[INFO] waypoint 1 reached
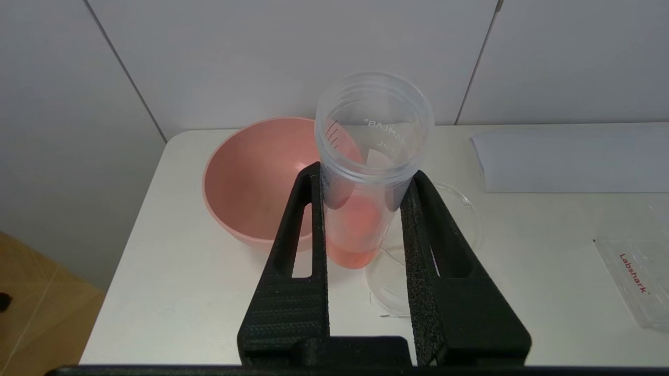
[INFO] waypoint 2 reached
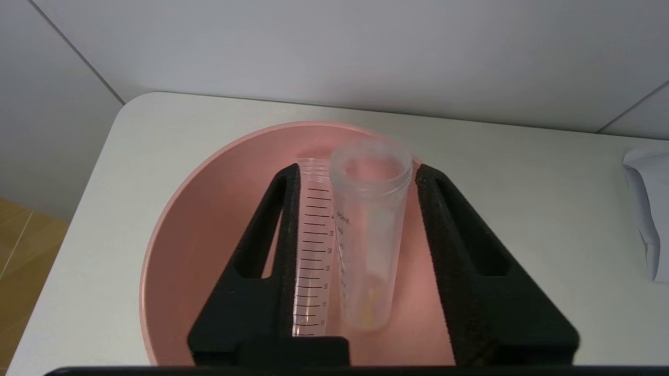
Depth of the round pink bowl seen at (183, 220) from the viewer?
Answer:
16.7 centimetres.
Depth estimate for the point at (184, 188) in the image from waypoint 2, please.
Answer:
16.2 centimetres.
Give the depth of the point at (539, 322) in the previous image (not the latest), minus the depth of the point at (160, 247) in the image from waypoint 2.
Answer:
14.6 centimetres.
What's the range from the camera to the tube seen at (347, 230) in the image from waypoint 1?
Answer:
12.8 centimetres.
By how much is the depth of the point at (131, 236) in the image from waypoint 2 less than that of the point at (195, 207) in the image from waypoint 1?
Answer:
15.4 centimetres.
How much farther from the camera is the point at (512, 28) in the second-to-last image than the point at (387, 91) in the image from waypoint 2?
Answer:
10.2 centimetres.
